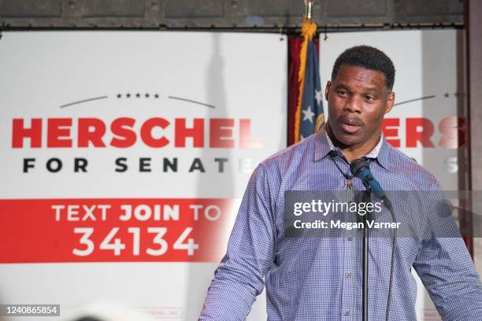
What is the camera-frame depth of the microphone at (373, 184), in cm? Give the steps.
Edges: (364, 157), (390, 211)
True span across the line of sight ≈ 12.8 cm
Apparent span = √((390 - 364)² + (211 - 157)²) = 60 px
Focal length ≈ 1330 px
Distance = focal length × true span / apparent span = 1330 × 12.8 / 60 = 283.7 cm
